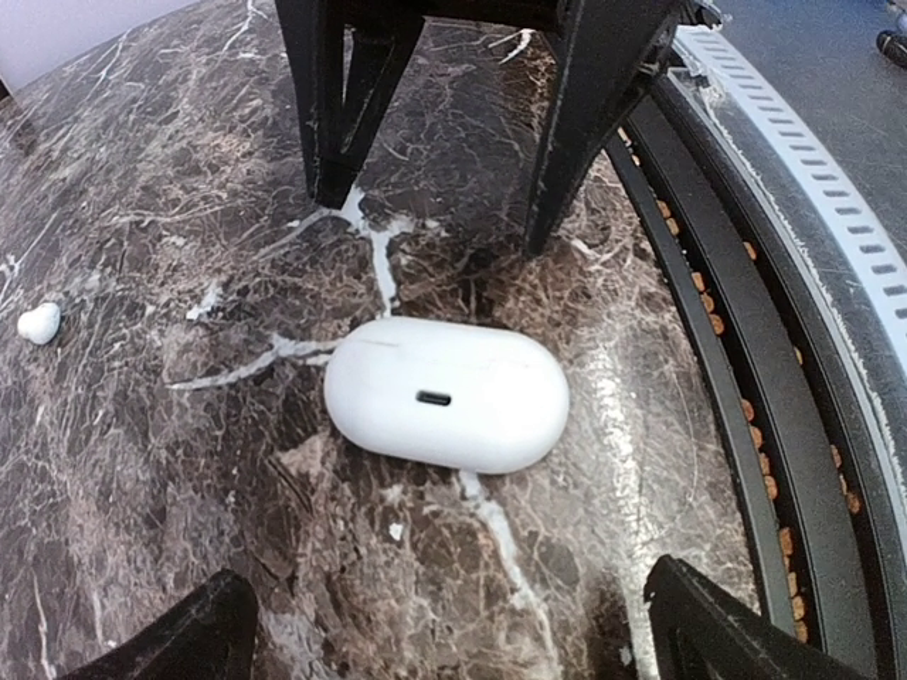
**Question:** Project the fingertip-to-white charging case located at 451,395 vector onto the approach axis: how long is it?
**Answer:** 1.6 inches

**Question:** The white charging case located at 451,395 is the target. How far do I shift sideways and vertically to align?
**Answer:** left by 0.0 inches, up by 1.0 inches

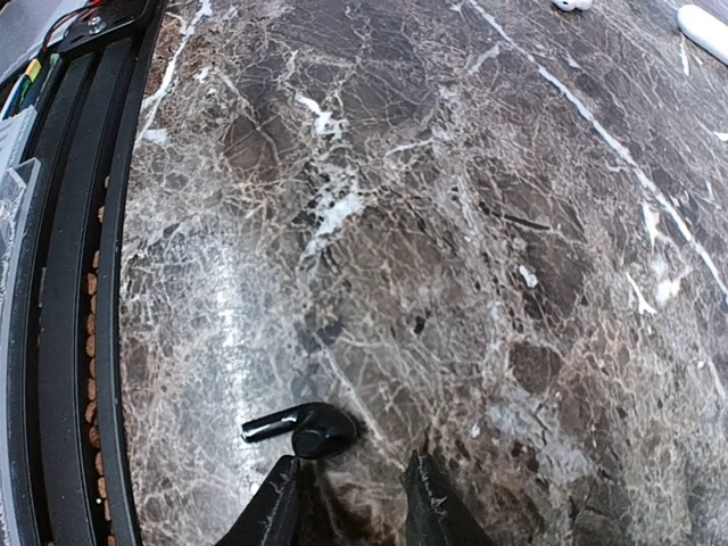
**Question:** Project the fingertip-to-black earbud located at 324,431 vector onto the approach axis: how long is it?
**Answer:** 0.2 inches

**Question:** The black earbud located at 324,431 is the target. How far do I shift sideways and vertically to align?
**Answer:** left by 0.3 inches, up by 0.4 inches

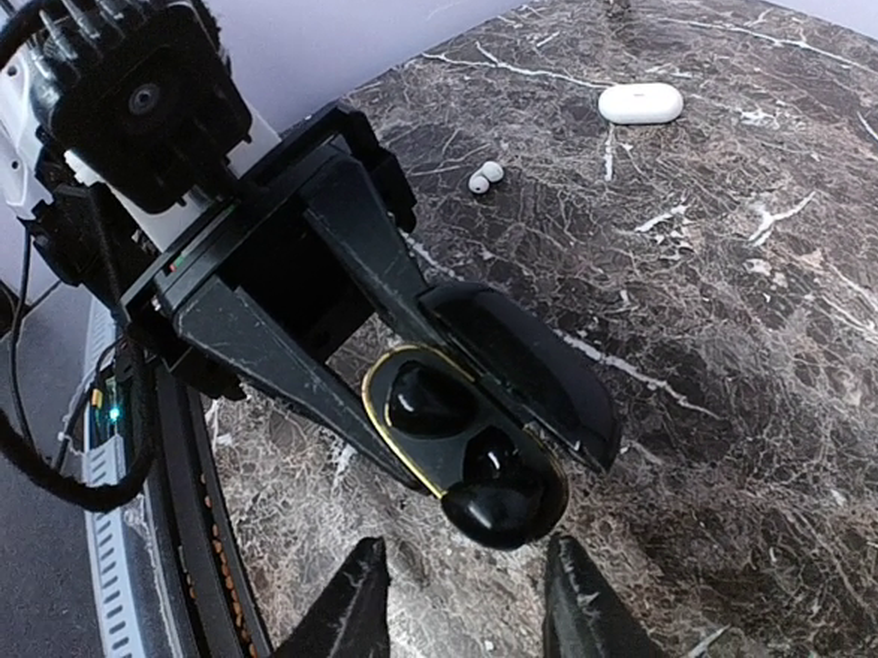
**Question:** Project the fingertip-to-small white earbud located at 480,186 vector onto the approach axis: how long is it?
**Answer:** 11.8 inches

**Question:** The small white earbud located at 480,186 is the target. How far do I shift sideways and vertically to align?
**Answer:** right by 0.4 inches, up by 0.2 inches

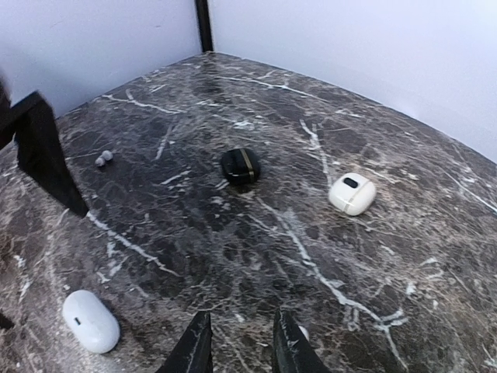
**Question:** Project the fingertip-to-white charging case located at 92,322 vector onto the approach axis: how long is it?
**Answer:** 1.9 inches

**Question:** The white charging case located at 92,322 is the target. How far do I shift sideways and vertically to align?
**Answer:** left by 4.9 inches, down by 3.6 inches

